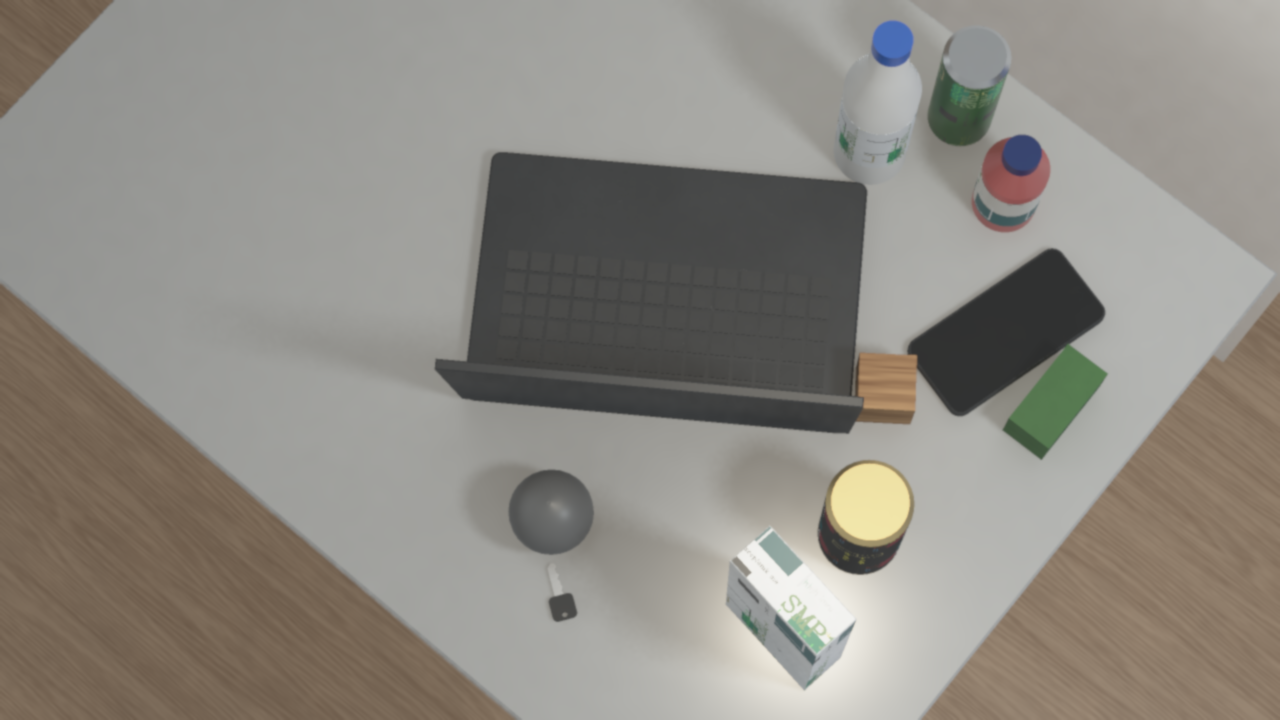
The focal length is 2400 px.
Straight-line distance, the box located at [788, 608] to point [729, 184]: 0.42 metres.
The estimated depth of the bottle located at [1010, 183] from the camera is 1.88 metres.
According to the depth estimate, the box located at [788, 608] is 1.70 metres from the camera.
